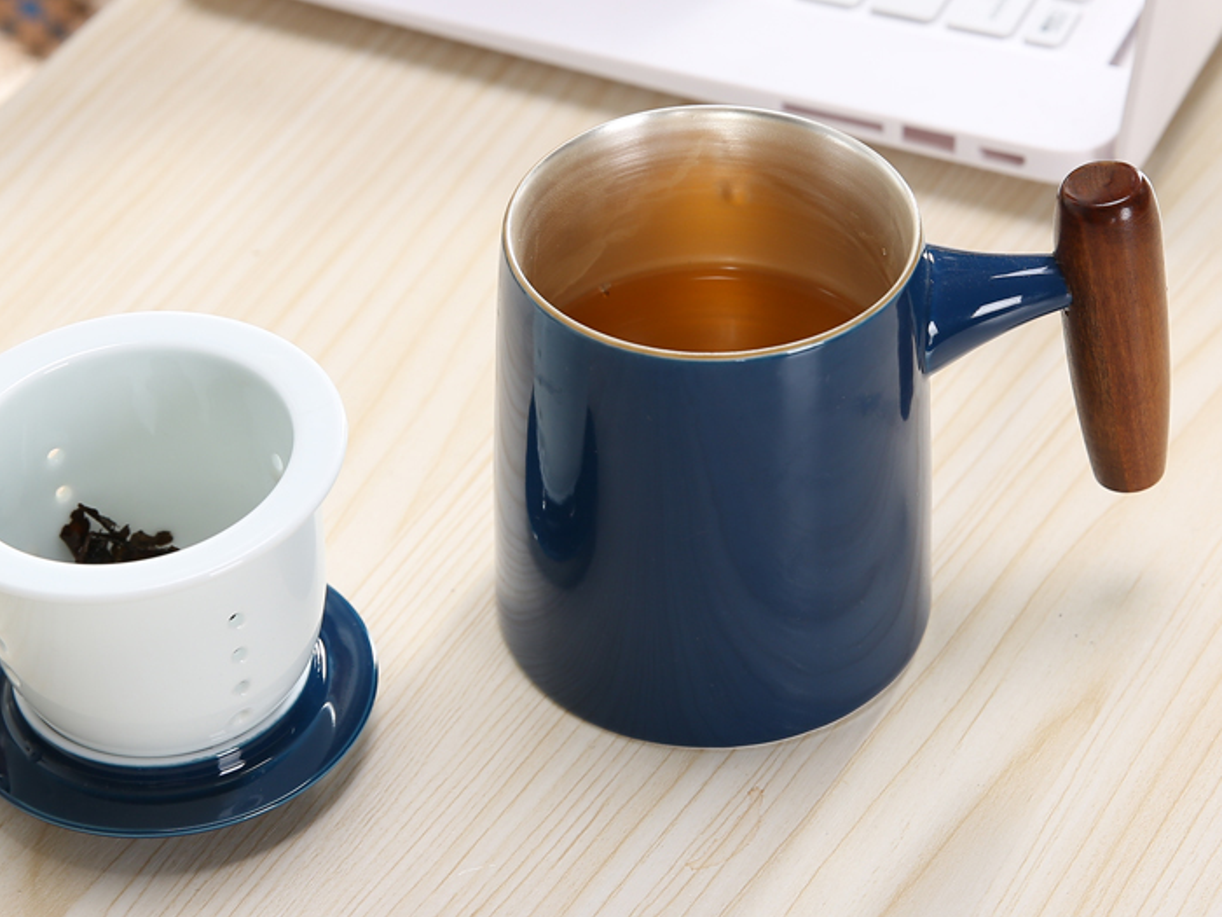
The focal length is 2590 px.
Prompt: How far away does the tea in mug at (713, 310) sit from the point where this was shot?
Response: 534 mm

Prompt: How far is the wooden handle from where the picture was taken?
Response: 512 mm

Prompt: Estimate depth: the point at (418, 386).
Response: 615 mm

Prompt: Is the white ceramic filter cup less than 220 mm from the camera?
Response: no

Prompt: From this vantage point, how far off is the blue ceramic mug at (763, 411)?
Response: 475 mm

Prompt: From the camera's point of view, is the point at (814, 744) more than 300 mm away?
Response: yes

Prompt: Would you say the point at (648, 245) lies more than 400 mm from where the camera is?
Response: yes

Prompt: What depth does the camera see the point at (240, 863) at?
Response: 518 mm

